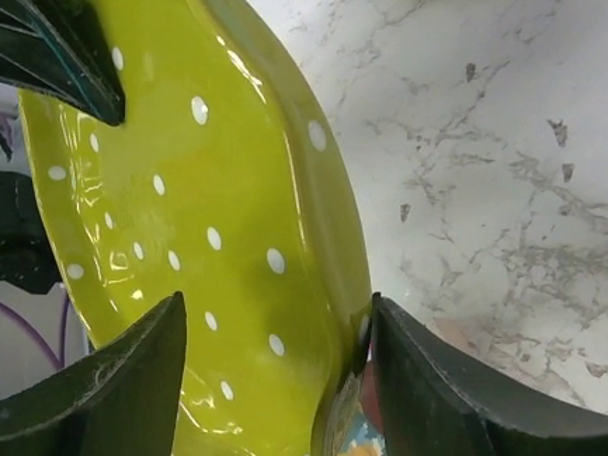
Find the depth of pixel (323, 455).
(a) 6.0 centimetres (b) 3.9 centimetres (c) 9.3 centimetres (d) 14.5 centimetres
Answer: d
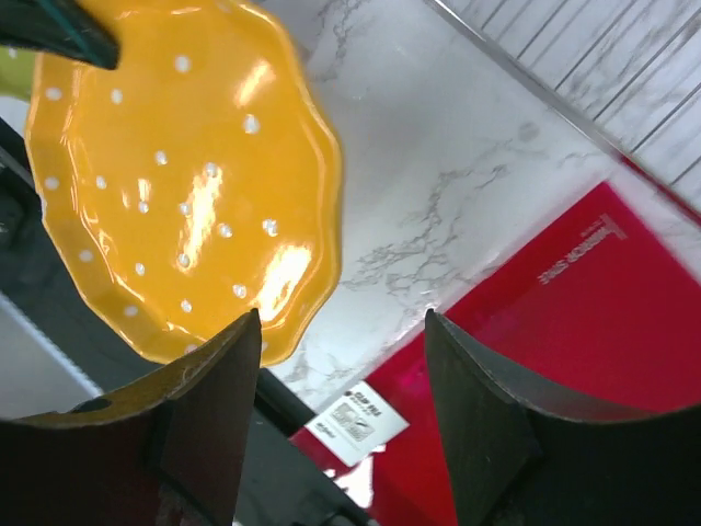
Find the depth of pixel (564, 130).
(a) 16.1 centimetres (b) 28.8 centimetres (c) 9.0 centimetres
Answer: b
